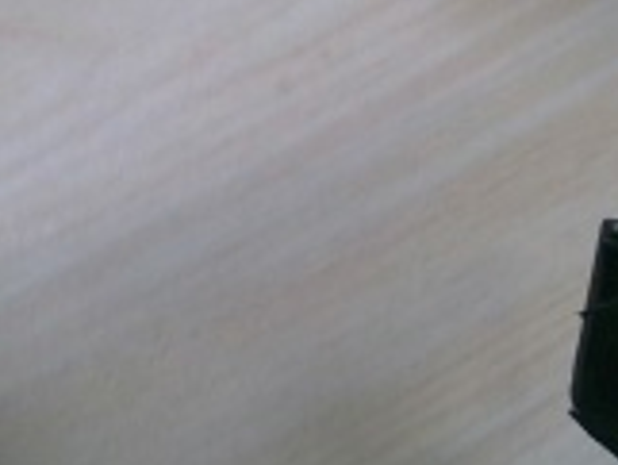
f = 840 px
Q: Does the camera see point x=205, y=174 from a shorter distance than point x=558, y=28? (yes/no)
A: yes
Q: Estimate depth: point x=197, y=201. (in centimetres) Number only.
A: 13.6
Q: Point x=408, y=197 further away than point x=573, y=32? (yes/no)
A: no
Q: Please tell me the depth of point x=612, y=197 as seen from the camera. (in centimetres) Number only.
A: 15.5
